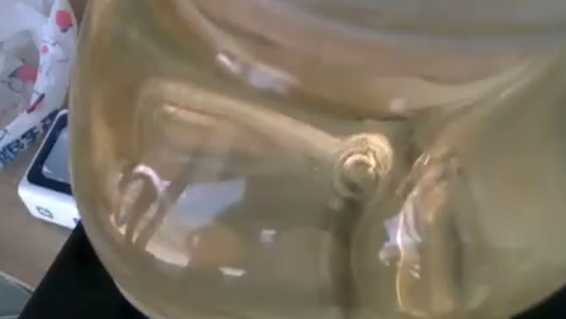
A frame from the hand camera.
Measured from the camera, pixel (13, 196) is 47.5 cm away.
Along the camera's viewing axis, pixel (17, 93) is 56.2 cm out.
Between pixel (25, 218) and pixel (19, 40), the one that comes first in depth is pixel (25, 218).
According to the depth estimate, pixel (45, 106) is 48.4 cm from the camera.
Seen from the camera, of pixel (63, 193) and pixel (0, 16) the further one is pixel (0, 16).
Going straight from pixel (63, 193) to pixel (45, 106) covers 13.3 cm.
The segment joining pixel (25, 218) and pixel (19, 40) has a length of 28.1 cm.
